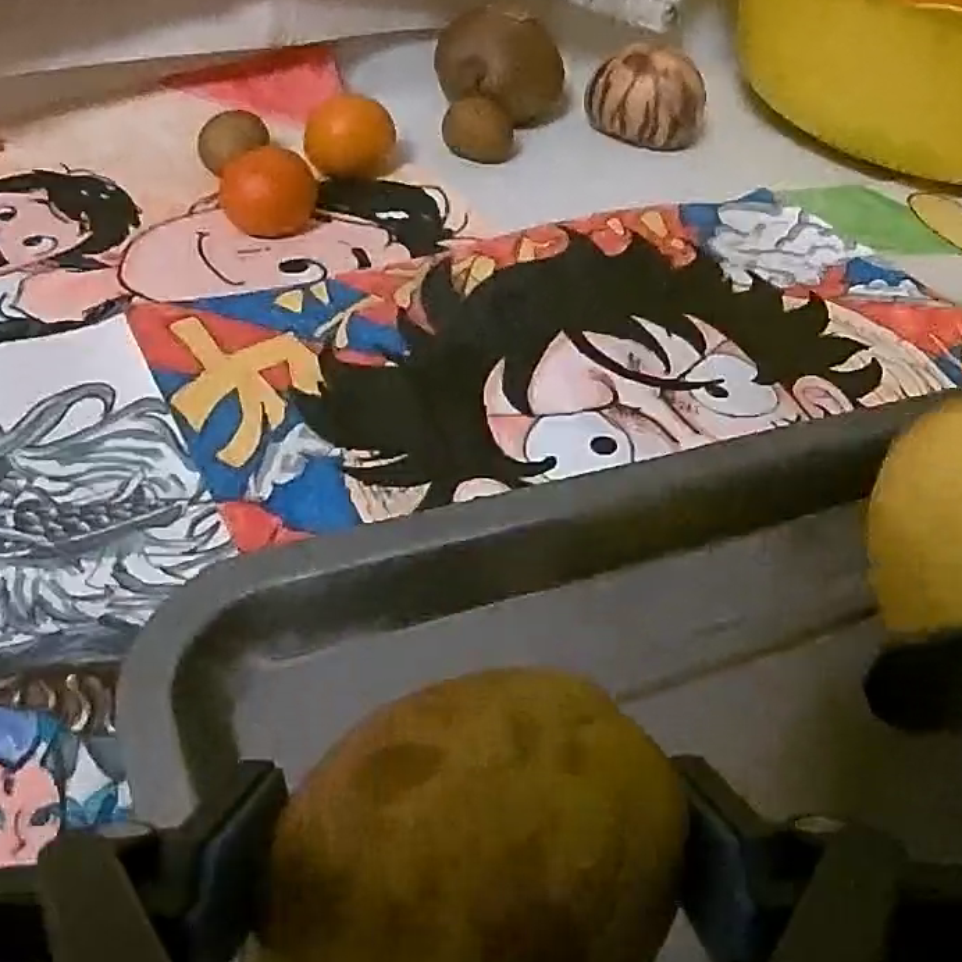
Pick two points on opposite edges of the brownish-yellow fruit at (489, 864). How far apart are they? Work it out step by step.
Real span ~ 5.1 cm
Edge pixels: (270, 864), (680, 864)
Apparent span = 680 - 270 = 410 px
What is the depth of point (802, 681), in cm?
21.8
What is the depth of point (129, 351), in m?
0.28
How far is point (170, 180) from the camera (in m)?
0.37
